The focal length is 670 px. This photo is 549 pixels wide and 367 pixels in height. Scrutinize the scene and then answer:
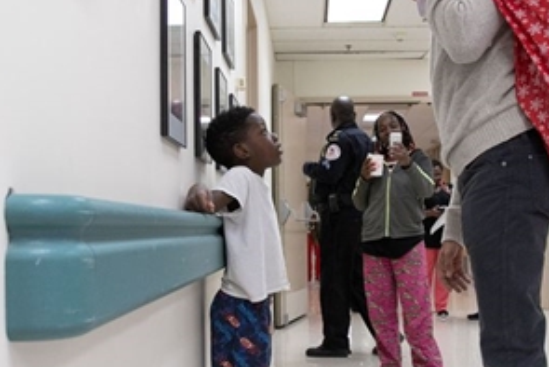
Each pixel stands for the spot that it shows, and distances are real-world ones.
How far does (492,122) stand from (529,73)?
0.13 metres

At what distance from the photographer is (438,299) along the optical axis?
636 cm

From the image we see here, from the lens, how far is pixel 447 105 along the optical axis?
1.64 m

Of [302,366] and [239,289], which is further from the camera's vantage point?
[302,366]

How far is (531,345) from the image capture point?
1.45 metres

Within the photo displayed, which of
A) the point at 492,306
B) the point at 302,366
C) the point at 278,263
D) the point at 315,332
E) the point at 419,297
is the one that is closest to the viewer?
the point at 492,306

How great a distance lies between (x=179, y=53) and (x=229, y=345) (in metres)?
0.73

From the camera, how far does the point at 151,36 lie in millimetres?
1353

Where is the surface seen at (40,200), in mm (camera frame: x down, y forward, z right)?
(17, 635, -219)

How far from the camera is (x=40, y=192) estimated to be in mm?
716

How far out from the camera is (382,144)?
3616mm

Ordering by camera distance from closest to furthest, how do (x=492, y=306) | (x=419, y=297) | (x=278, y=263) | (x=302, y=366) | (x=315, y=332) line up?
1. (x=492, y=306)
2. (x=278, y=263)
3. (x=419, y=297)
4. (x=302, y=366)
5. (x=315, y=332)

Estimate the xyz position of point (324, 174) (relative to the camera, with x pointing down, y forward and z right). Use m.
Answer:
(-0.05, 3.93, 0.30)

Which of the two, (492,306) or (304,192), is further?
(304,192)

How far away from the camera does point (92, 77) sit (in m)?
0.94

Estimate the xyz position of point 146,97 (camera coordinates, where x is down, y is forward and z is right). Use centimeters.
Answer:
(-16, 130, -24)

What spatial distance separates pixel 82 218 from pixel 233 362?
3.61 feet

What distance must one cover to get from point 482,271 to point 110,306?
3.25 feet

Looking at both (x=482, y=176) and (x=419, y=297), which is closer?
(x=482, y=176)

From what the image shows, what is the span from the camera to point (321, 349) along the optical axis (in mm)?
4121

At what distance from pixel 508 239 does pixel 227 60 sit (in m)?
1.56

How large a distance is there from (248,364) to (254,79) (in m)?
3.05

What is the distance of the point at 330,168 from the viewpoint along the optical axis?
3912mm
